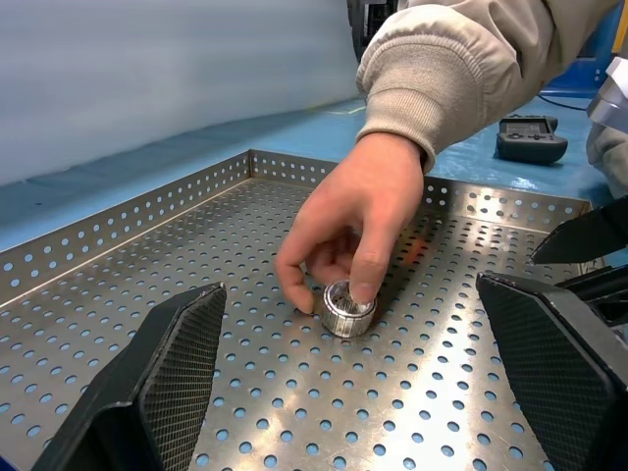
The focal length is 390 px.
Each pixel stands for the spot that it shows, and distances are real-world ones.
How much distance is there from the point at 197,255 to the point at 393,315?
0.178m

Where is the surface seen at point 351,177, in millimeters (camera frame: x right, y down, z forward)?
(22, -41, 252)

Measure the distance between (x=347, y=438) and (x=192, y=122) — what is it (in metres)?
0.638

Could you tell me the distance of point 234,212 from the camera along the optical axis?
411 millimetres

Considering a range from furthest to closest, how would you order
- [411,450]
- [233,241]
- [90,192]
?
[90,192] > [233,241] > [411,450]

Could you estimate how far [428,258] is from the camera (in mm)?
332

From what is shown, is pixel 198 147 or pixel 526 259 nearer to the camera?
pixel 526 259

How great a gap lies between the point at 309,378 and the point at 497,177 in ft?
1.376

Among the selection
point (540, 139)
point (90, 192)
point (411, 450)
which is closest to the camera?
point (411, 450)

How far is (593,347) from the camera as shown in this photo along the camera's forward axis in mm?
64

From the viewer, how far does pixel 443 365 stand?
0.754ft

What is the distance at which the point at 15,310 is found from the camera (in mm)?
277

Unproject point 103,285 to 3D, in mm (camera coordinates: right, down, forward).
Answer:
(-171, 37, 301)

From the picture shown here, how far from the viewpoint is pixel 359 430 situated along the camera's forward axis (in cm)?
19.4

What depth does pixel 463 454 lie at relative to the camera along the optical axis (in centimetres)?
18.3

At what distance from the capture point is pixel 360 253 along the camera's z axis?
0.769 feet

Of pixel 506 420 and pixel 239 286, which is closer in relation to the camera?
pixel 506 420

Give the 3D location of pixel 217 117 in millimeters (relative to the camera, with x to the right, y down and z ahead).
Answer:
(-195, -234, 732)

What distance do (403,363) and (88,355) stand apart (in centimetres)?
19.6

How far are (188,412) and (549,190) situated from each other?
51.5cm

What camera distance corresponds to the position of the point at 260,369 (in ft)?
0.743

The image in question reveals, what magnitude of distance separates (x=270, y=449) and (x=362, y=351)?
0.265ft

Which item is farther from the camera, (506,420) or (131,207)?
(131,207)
